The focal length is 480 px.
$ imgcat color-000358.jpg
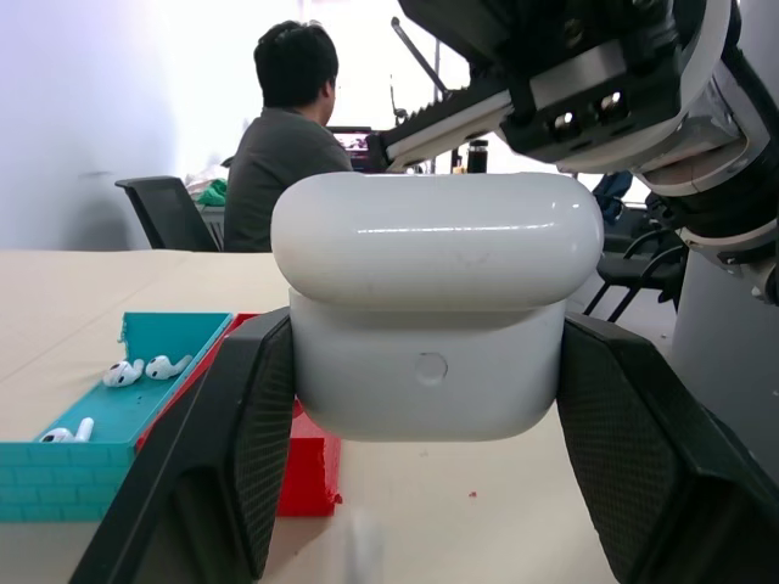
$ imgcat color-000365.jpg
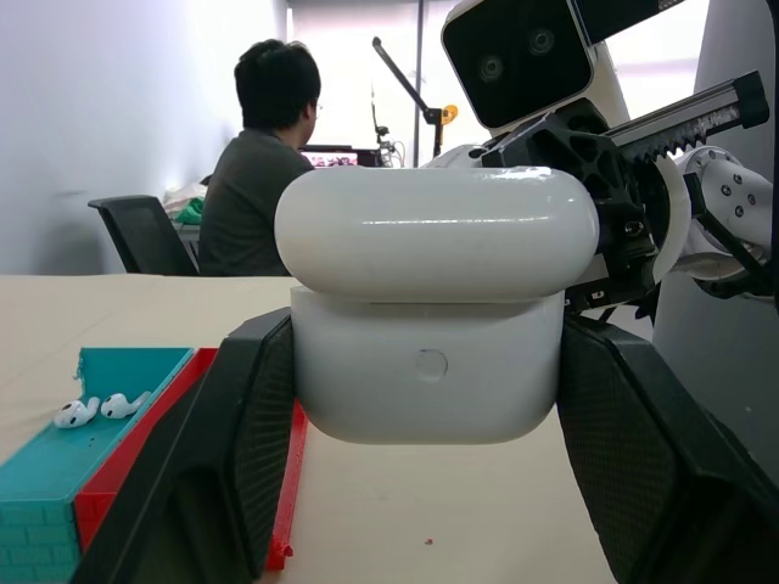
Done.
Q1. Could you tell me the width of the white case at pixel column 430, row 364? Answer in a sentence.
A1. To grasp the white case at pixel column 430, row 364, the gripper must open about 5.0 centimetres.

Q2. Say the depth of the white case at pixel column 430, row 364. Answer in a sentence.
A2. The distance from the camera to the white case at pixel column 430, row 364 is 8.4 centimetres.

